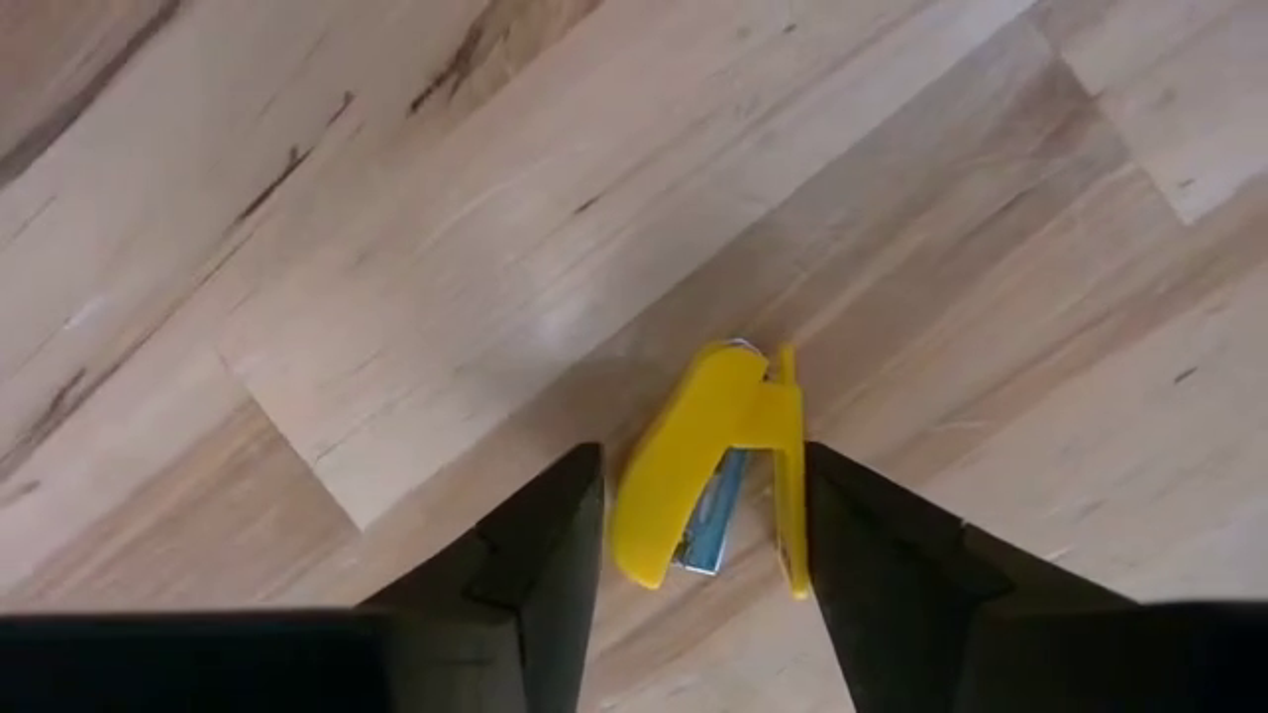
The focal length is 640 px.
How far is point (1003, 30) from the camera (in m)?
0.103
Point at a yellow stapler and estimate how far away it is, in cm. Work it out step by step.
Location: (710, 464)
Edges: (709, 343), (709, 573)
Size in pixels = 573 - 343 = 230 px
Actual size ≈ 4.1 cm
Distance from the camera = focal length · actual size / size in pixels = 640 · 4.1 / 230 = 11.4 cm
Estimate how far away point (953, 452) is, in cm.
11.0
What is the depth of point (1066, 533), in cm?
11.0
